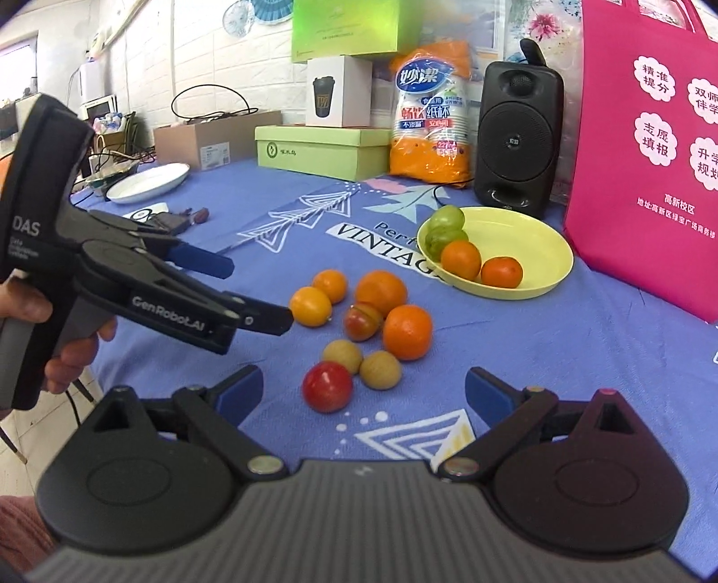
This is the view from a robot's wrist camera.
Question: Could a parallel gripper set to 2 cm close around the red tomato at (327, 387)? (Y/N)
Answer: N

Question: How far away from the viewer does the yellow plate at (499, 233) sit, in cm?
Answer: Estimated at 40.7 cm.

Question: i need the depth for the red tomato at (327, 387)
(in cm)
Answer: 18.7 cm from the camera.

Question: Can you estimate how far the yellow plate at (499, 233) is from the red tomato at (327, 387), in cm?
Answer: Around 32.4 cm, point to point.

